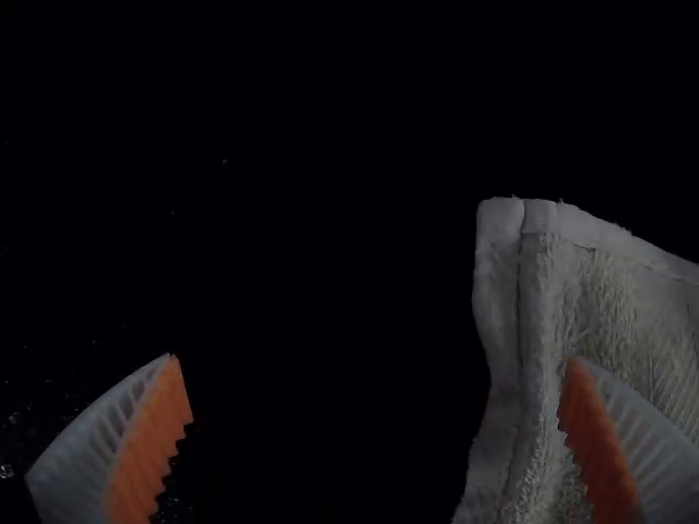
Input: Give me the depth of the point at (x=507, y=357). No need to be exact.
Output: 16 cm.
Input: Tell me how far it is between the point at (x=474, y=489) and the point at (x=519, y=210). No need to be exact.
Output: 8 cm.
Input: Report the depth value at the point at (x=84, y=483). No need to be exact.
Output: 8 cm.
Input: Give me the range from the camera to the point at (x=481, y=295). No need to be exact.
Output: 16 cm.
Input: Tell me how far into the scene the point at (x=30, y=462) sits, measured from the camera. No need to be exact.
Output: 13 cm.
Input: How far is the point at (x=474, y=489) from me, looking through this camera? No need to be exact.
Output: 15 cm.
